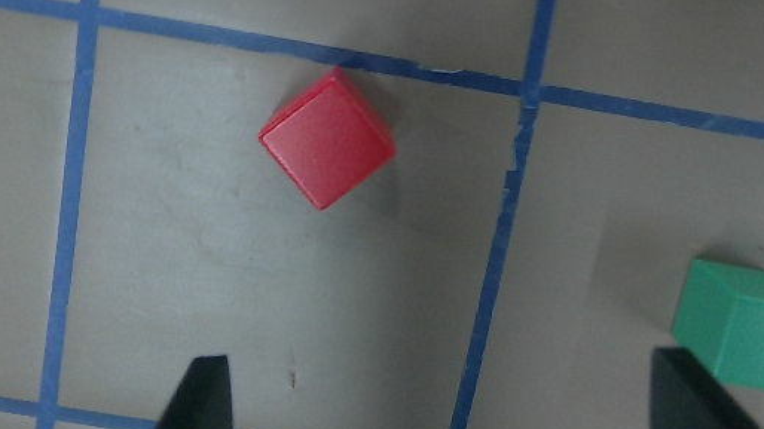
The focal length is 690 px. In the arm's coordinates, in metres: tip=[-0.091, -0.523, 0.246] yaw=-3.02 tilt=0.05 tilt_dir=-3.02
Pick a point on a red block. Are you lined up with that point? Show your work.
Red block: pixel (329, 140)
Where the gripper would land: (388, 177)
Gap right in the picture ≈ -0.030 m
Gap up in the picture ≈ 0.030 m
Picture right, in the arm's axes = (cos(yaw), sin(yaw)) = (cos(-3.02), sin(-3.02)) = (-0.993, -0.121)
Picture up, in the arm's axes = (-sin(yaw), cos(yaw)) = (0.121, -0.993)
Move = gap right * picture right + gap up * picture up = -0.030 * (-0.993, -0.121) + 0.030 * (0.121, -0.993) = (0.033, -0.026) m
Goal = tip + move = (-0.091, -0.523) + (0.033, -0.026) = (-0.058, -0.549) m
Distance to move = sqrt(0.033^2 + (-0.026)^2) = 0.042 m
Lined up (within 0.02 m)? 0.042 >= 0.02, so no
